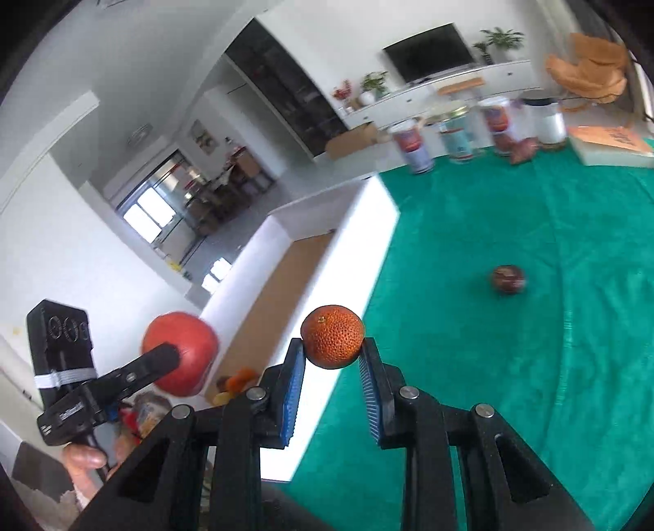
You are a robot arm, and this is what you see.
What's the distance from my viewpoint to the surface at (457,185)? About 16.1 inches.
I need to know if the surface at (350,393) is closer than 5 inches to the camera. Answer yes or no. No.
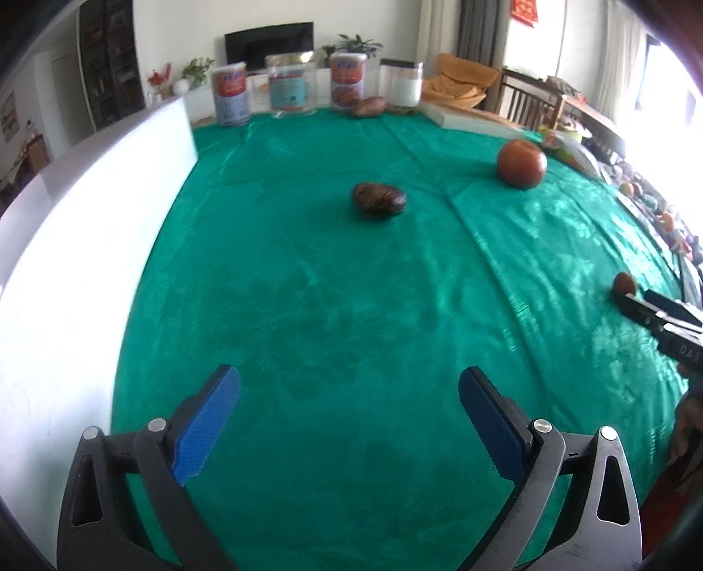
What's the distance from my viewpoint to the surface at (171,130)? About 8.4 inches.
I need to know if the surface at (413,442) is closer than 9 inches to the camera. Answer yes or no. Yes.
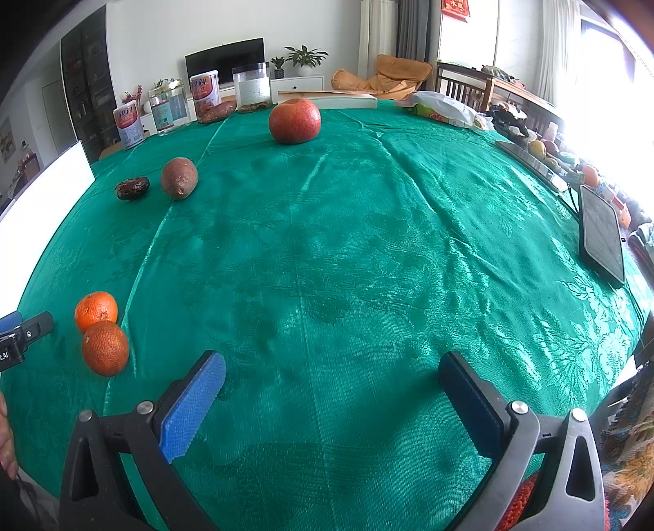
What's the distance from my viewpoint to the surface at (492,235)? About 6.9 inches.
I need to know if the surface at (523,175) is closer than 6 inches to the camera. Answer yes or no. No.
